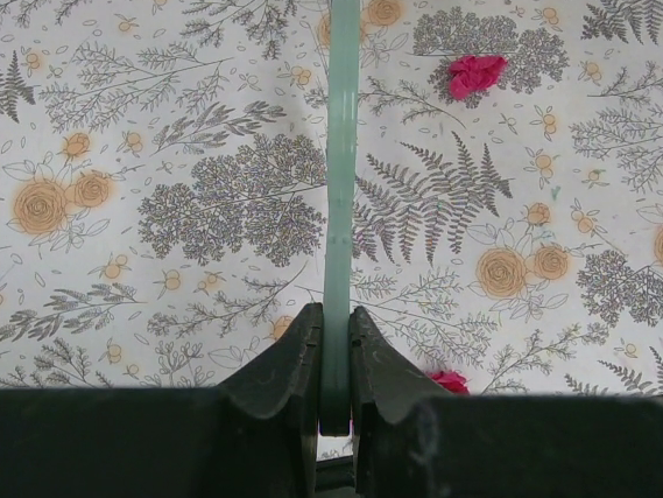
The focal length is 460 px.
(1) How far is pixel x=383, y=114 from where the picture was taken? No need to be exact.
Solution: 370mm
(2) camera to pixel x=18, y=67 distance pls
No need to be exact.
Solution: 373mm
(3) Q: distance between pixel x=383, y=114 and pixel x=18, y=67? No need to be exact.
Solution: 300mm
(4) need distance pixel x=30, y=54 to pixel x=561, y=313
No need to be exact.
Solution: 474mm
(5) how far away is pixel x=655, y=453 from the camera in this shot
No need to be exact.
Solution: 31mm
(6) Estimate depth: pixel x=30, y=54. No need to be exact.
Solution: 375mm
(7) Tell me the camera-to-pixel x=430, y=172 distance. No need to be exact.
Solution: 363mm
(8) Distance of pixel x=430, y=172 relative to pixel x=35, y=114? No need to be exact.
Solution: 320mm
